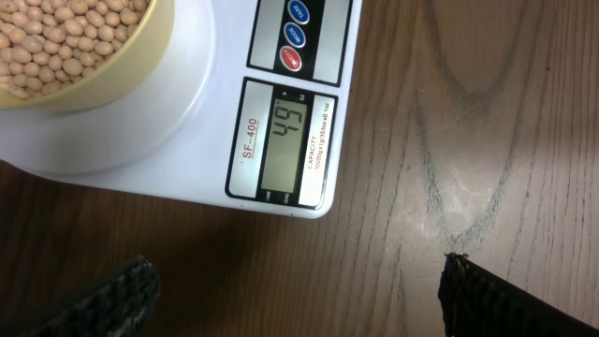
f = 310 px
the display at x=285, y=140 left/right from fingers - left: 0.8 cm
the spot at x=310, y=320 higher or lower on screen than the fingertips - lower
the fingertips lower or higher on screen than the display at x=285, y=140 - lower
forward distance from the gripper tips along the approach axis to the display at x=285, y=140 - 9.3 cm
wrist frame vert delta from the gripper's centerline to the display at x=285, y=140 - up: 1.0 cm
